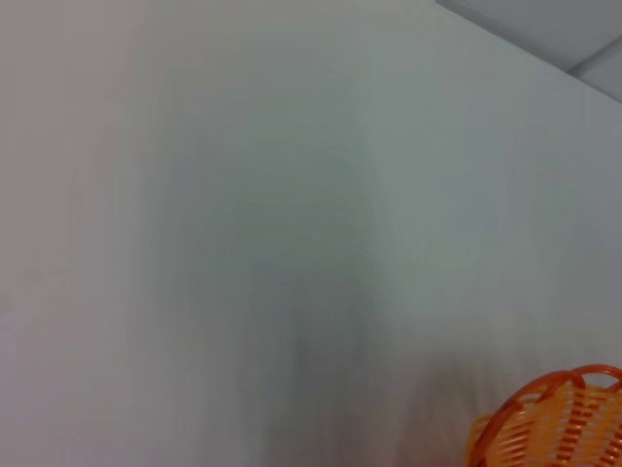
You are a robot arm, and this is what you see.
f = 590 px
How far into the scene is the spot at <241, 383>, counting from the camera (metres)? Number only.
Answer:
0.208
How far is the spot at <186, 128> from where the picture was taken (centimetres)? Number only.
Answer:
23.9
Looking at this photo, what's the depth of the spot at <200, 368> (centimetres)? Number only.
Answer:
20.5
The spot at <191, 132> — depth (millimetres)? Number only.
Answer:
239
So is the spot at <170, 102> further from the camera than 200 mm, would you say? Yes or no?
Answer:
Yes.
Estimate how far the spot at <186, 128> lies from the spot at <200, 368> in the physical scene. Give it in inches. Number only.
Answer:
3.8
